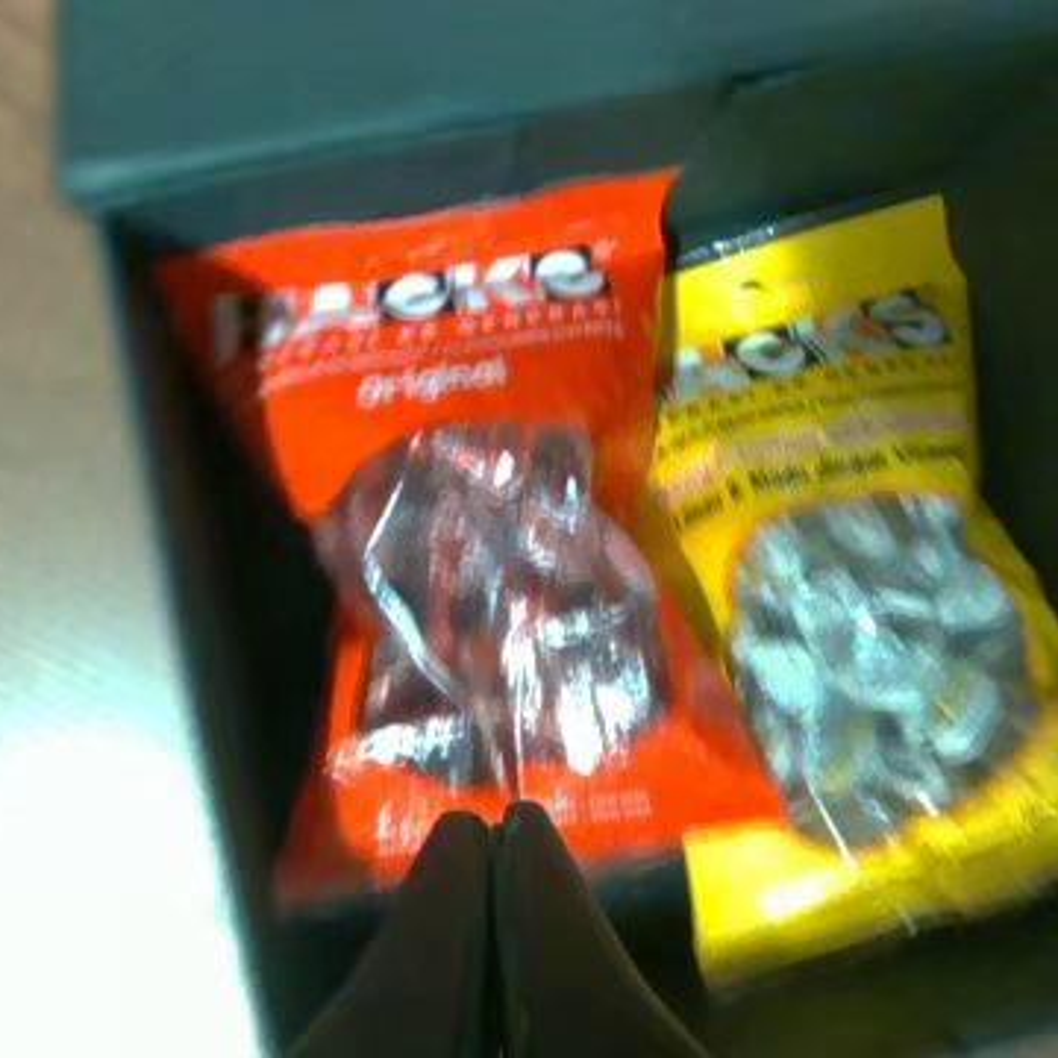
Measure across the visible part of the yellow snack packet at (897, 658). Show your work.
Physical size ≈ 16.1 cm
Edges: (781, 239), (969, 913)
Size in pixels = √((969 − 781)² + (913 − 239)²) = 700 px
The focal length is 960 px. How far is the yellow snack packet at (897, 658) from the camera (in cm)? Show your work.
Depth = focal length × physical size ÷ size in pixels = 960 × 16.1 ÷ 700 = 22.1 cm
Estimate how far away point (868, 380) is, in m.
0.23
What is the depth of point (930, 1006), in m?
0.18
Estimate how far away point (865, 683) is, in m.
0.21
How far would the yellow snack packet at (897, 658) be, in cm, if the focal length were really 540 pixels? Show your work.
Depth = focal length × physical size ÷ size in pixels = 540 × 16.1 ÷ 700 = 12.4 cm
